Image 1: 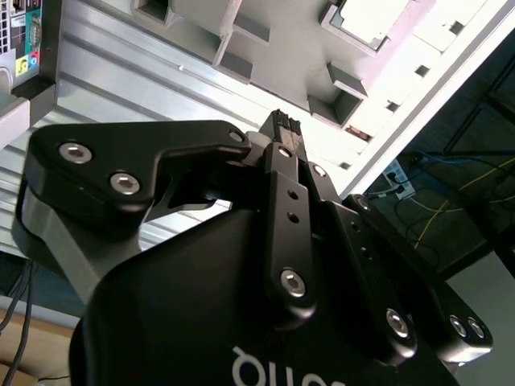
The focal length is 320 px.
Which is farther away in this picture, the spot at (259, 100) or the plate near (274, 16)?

the spot at (259, 100)

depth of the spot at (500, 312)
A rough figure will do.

1411 millimetres

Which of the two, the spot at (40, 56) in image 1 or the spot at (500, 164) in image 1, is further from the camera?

the spot at (500, 164) in image 1

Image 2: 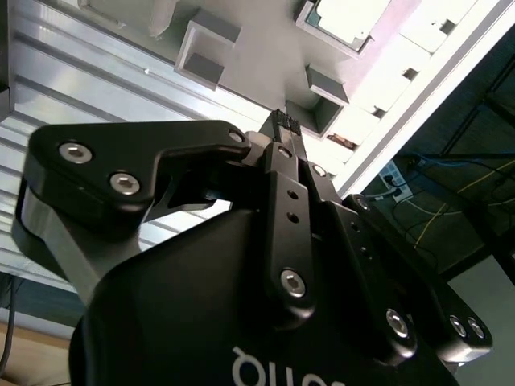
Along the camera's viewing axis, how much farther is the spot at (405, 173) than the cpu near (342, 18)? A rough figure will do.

1074 millimetres

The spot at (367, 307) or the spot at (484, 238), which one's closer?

the spot at (367, 307)

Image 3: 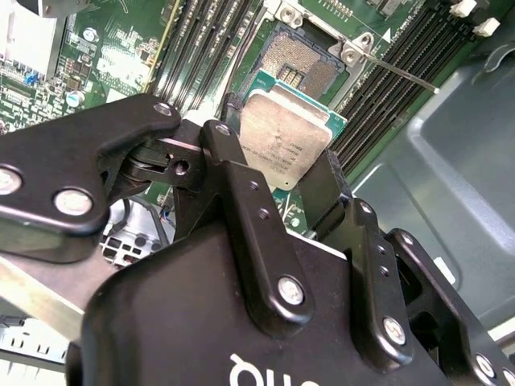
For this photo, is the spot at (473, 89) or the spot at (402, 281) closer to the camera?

the spot at (402, 281)

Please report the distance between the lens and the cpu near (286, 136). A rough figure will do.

147 millimetres

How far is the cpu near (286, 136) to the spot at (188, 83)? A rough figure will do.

98 millimetres

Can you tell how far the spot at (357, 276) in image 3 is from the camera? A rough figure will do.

88 millimetres

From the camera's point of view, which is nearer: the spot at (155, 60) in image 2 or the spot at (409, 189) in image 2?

the spot at (155, 60) in image 2

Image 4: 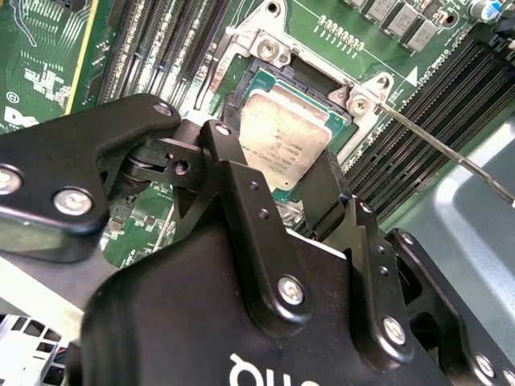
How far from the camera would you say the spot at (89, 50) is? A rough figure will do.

102 millimetres

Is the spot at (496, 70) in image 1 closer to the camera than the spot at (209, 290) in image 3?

nope

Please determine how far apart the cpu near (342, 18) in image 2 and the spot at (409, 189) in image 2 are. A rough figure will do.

1268 millimetres

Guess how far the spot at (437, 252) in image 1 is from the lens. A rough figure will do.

1612 millimetres

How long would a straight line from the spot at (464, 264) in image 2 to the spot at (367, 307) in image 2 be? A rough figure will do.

1850 millimetres

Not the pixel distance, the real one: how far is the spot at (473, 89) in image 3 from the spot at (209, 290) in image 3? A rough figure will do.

212 millimetres

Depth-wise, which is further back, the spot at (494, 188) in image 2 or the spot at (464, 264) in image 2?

the spot at (464, 264) in image 2

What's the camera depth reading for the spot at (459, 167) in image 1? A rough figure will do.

1265 millimetres

